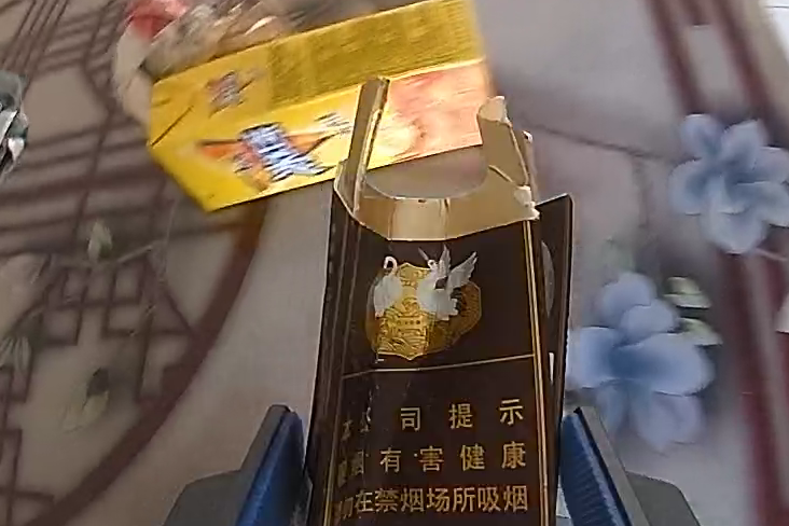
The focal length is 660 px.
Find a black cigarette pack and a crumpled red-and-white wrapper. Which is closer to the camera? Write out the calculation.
Black cigarette pack: pixel (439, 388), depth ≈ 11.4 cm
Crumpled red-and-white wrapper: pixel (169, 32), depth ≈ 26.0 cm
Compare the depths: 11.4 < 26.0
Closer to the camera: black cigarette pack
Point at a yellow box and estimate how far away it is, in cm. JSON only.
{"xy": [309, 108], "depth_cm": 23.7}
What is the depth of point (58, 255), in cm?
30.1
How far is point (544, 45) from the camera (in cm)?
30.1
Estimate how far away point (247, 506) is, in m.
0.09
